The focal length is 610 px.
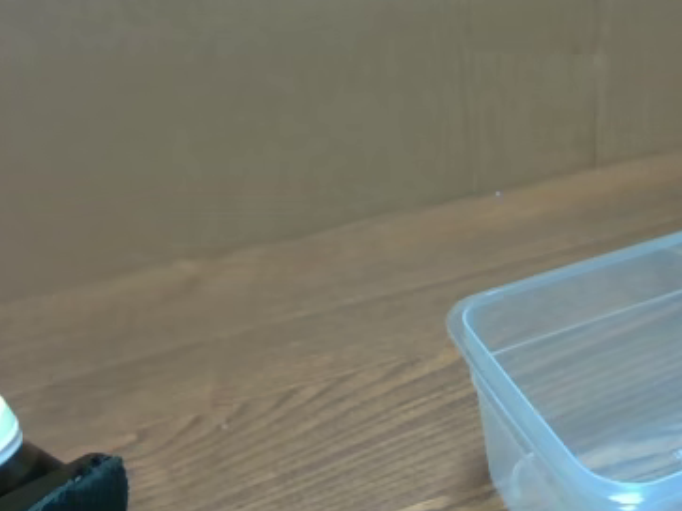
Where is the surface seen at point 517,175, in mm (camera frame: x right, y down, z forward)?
(188, -85, 632)

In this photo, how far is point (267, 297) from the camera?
1.713 ft

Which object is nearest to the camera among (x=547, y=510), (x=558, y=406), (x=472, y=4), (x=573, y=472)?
(x=573, y=472)

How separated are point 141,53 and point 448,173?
299 millimetres

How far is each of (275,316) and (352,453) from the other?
17.3 centimetres

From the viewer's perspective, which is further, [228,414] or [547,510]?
[228,414]

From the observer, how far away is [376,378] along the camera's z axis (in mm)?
397

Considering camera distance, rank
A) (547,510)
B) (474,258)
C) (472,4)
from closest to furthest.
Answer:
(547,510) < (474,258) < (472,4)

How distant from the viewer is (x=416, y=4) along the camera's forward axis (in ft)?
1.803

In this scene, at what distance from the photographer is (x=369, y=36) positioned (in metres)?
0.555

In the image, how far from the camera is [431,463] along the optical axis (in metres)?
0.322

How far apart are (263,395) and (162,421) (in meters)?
0.065

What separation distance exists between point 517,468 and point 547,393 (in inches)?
2.63

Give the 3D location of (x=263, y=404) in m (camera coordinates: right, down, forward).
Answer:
(-0.048, 0.096, 0.397)

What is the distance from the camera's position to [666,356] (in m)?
0.323

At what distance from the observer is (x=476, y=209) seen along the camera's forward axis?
0.607 meters

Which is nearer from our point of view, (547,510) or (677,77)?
(547,510)

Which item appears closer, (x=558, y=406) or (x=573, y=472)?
(x=573, y=472)

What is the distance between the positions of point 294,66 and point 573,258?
0.296m

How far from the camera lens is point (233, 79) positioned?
55.4 centimetres

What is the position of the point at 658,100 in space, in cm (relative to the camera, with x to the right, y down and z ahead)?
(34.1, -16.7, 62.2)

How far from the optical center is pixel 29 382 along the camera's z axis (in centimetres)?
47.7

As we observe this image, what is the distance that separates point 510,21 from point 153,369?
437 millimetres
